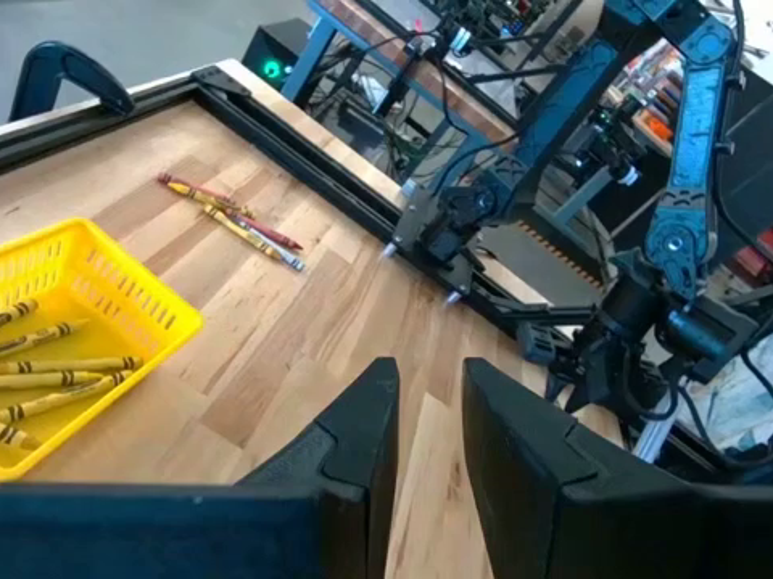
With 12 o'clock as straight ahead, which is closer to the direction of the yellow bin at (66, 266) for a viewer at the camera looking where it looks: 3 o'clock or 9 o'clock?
9 o'clock.

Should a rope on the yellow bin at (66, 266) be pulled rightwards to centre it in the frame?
Yes.

